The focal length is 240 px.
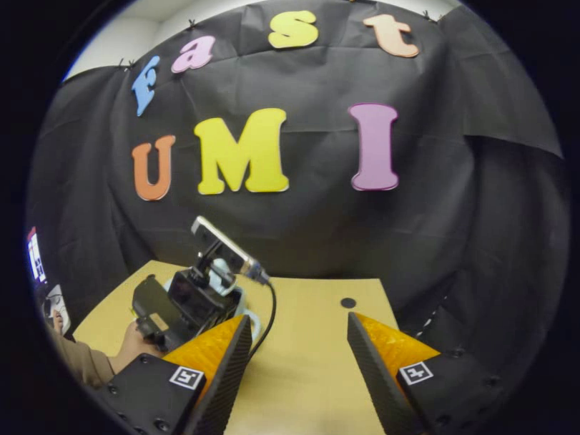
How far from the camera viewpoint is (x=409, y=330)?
90.6 centimetres

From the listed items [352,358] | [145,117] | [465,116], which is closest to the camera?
[352,358]

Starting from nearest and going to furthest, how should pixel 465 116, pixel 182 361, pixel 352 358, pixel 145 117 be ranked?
1. pixel 182 361
2. pixel 352 358
3. pixel 465 116
4. pixel 145 117

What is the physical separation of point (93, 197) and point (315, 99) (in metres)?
1.153

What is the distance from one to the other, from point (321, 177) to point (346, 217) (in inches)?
6.86

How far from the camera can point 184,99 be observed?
0.793m

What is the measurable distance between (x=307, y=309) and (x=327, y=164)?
0.532 m

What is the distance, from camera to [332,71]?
665mm

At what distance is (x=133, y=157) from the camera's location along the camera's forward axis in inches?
35.35

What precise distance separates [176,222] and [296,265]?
0.544m

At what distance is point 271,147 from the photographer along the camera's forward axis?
0.763 meters

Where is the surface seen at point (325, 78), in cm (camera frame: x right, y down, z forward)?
(12.0, -55.0, 67.7)

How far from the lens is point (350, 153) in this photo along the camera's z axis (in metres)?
0.713

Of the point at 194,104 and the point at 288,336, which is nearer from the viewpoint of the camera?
the point at 288,336

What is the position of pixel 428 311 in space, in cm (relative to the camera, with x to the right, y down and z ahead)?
(64.1, 47.1, 86.7)

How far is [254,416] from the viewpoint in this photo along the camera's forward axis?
31.4 centimetres

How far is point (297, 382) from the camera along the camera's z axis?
418mm

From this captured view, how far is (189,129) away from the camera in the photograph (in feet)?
2.677

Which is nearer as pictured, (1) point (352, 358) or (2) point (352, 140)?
(1) point (352, 358)

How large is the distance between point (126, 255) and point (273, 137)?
102.0 centimetres

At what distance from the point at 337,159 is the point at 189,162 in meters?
0.556

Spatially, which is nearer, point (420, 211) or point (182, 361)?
point (182, 361)

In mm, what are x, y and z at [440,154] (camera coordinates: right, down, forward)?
(530, -271, 694)
